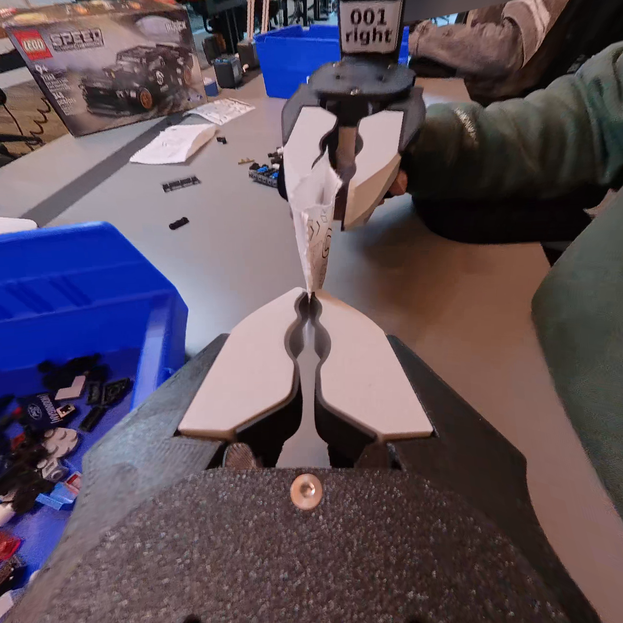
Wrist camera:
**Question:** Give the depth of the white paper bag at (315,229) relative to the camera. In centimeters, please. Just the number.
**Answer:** 11.2

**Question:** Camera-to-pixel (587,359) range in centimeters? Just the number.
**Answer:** 17.4

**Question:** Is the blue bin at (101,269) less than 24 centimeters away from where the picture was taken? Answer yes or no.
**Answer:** yes

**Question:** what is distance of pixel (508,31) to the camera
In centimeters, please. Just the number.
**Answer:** 59.1

